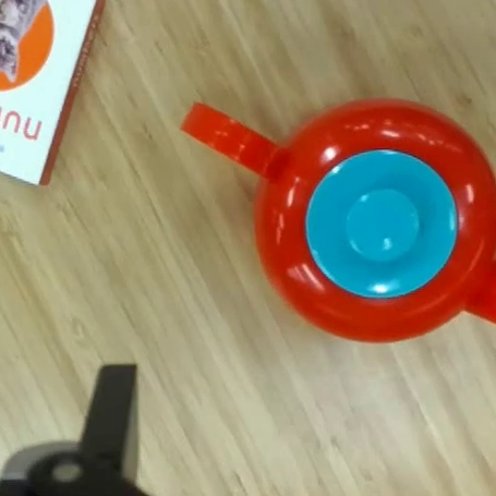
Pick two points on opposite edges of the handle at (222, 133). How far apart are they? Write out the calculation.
Real span ≈ 4.2 cm
Edge pixels: (188, 113), (276, 164)
Span in pixels = √((276 − 188)² + (164 − 113)²) = 102 px
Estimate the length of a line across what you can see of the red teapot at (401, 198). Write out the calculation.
Real span ≈ 9.6 cm
Edge pixels: (389, 341), (410, 103)
Span in pixels = √((410 − 389)² + (341 − 103)²) = 239 px
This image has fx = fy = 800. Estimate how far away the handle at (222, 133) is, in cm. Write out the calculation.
Distance = focal length × real span ÷ span in pixels = 800 × 4.2 ÷ 102 = 32.9 cm
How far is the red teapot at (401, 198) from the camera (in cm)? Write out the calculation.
Distance = focal length × real span ÷ span in pixels = 800 × 9.6 ÷ 239 = 32.1 cm
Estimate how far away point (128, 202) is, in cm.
41.5
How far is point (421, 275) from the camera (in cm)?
30.8
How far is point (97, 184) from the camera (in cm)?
41.7
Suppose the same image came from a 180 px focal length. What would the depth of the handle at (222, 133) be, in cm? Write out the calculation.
Distance = focal length × real span ÷ span in pixels = 180 × 4.2 ÷ 102 = 7.4 cm
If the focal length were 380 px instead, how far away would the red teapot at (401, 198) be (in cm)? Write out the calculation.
Distance = focal length × real span ÷ span in pixels = 380 × 9.6 ÷ 239 = 15.3 cm
